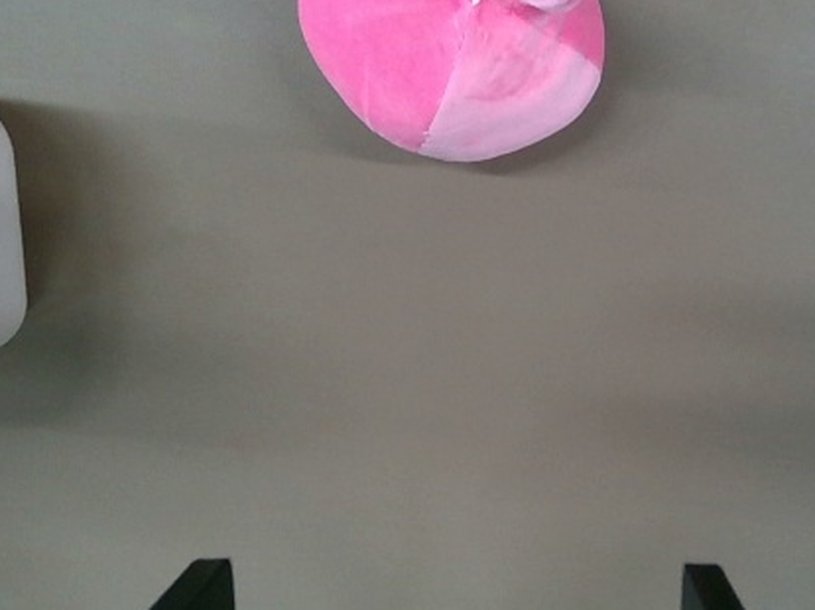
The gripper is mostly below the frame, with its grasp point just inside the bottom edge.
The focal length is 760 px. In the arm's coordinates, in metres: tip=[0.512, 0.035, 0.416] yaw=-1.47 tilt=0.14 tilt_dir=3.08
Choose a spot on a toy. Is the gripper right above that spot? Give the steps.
Toy: at (459, 18)
Where the gripper would land: (509, 243)
Error right in the image ≈ -0.021 m
Error up in the image ≈ 0.143 m
Image right, in the arm's axes = (cos(yaw), sin(yaw)) = (cos(-1.47), sin(-1.47)) = (0.101, -0.995)
Image up, in the arm's axes = (-sin(yaw), cos(yaw)) = (0.995, 0.101)
Move = error right × image right + error up × image up = -0.021 × (0.101, -0.995) + 0.143 × (0.995, 0.101) = (0.140, 0.035) m
New position = tip + move = (0.512, 0.035) + (0.140, 0.035) = (0.652, 0.070) m
Distance to move = √(0.140² + 0.035²) = 0.144 m
Lined up (within 0.02 m)? 0.144 ≥ 0.02, so no
